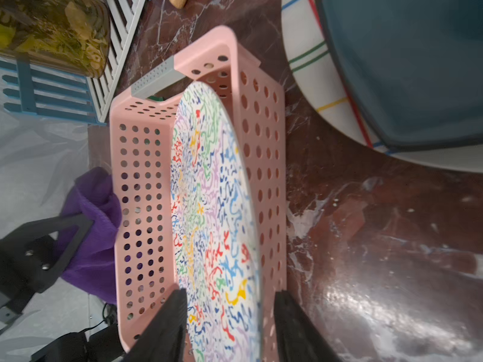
In the pointing direction, the distance still to close between the jaws and the plate at pixel <217, 245> is 5.2 cm.
Aligning the TCP with the plate at pixel <217, 245> requires a shift to the left.
Compared with the fingertips, the purple cloth at pixel <90, 272> sits off to the side by 18.3 cm to the left.
